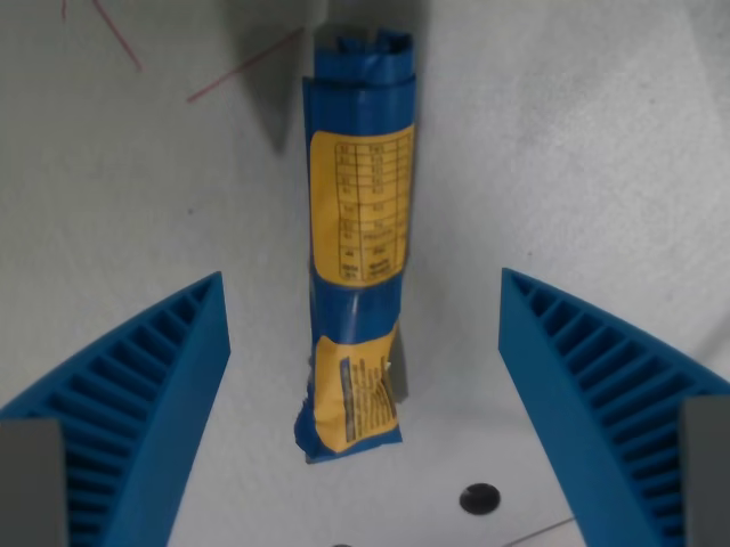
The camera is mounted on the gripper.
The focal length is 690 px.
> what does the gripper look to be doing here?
lining up to grasp the wrapper
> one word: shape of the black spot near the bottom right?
oval
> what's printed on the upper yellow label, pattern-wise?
a dark table grid with small text
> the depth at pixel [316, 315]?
23.9 cm
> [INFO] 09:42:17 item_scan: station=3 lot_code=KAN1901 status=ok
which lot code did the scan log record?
The scan log recorded lot code KAN1901.
